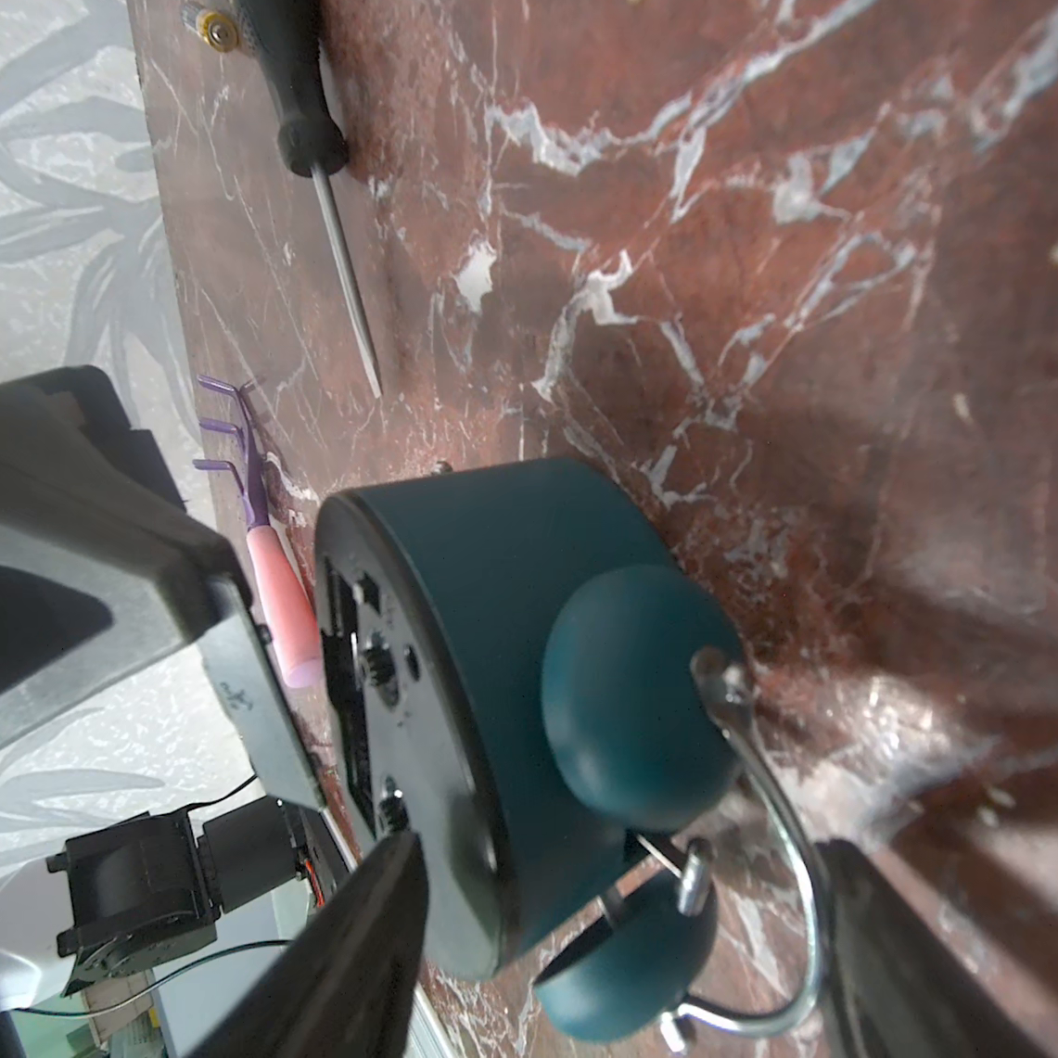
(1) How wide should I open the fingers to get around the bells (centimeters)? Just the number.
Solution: 2.3
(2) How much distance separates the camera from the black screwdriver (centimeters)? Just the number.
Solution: 20.3
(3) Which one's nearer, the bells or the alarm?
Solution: bells
